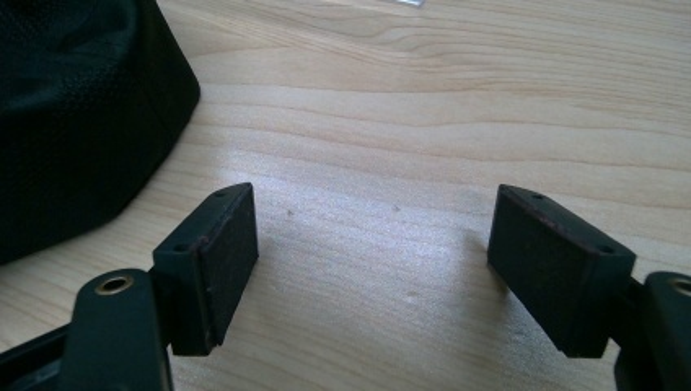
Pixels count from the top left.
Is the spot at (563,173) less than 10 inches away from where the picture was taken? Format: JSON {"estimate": true}
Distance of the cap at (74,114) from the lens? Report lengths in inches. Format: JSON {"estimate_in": 4}
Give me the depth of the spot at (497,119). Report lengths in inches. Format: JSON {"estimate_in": 5}
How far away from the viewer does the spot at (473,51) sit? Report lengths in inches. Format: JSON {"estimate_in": 6}
